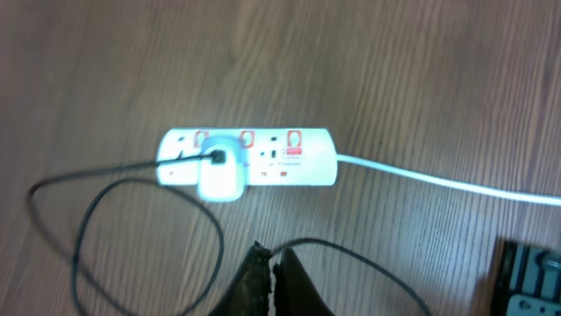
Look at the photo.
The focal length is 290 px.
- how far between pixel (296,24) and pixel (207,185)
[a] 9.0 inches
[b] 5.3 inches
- a
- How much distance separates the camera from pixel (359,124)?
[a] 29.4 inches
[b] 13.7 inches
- b
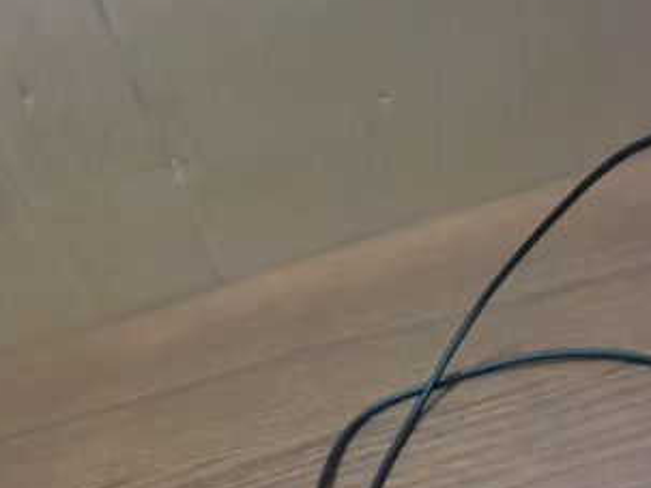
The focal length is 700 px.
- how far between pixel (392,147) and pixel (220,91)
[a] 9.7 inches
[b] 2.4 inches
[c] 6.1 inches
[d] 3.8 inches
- c
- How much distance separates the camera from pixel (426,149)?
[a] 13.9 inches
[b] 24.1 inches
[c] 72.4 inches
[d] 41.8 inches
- b
